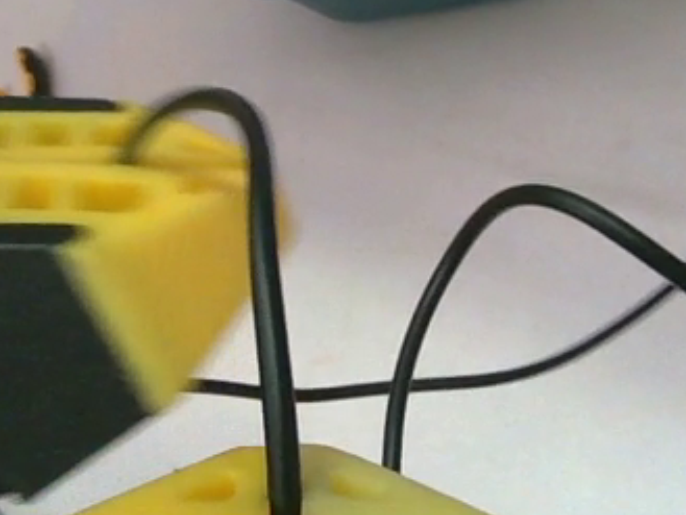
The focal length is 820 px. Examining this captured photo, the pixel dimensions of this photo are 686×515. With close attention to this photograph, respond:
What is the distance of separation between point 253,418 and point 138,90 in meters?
0.197

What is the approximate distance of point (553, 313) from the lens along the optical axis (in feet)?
0.966

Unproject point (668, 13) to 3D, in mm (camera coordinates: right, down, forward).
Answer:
(112, -85, 286)

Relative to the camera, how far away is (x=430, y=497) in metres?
0.081

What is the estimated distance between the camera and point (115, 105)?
6.00 inches

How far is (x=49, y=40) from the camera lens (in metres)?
0.505

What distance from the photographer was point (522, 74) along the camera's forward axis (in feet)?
1.030

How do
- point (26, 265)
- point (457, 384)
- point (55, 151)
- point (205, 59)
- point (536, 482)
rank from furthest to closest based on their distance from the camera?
point (205, 59), point (457, 384), point (536, 482), point (55, 151), point (26, 265)

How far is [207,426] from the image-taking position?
0.378 metres

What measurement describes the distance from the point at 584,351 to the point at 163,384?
192 mm

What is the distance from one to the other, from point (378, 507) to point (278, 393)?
0.046 feet

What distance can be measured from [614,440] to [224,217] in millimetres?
193

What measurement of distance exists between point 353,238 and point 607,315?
0.356 feet

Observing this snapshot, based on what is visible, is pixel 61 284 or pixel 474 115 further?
pixel 474 115

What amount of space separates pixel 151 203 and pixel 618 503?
20.7 cm

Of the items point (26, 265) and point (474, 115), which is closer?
point (26, 265)

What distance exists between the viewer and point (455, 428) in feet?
1.014

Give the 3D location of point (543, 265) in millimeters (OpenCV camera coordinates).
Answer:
(71, 2, 299)

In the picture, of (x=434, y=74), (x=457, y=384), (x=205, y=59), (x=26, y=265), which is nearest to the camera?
(x=26, y=265)

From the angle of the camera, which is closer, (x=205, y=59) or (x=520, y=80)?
(x=520, y=80)

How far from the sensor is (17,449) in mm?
135

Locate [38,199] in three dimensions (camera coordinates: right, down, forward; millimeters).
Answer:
(-49, -9, 129)

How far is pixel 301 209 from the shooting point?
366 mm
